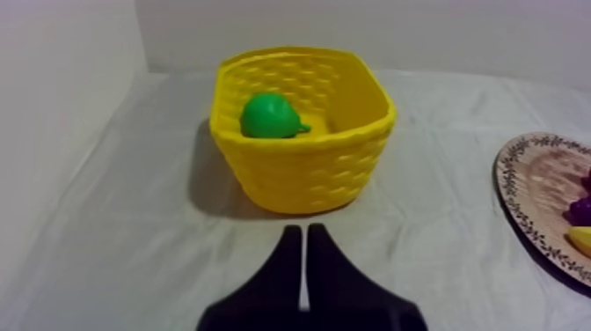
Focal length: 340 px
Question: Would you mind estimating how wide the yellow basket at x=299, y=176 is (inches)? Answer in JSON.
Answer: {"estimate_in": 6.9}

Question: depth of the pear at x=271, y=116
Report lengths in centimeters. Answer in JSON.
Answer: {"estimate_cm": 41.4}

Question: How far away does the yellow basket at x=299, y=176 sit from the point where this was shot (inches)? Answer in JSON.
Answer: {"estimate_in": 12.9}

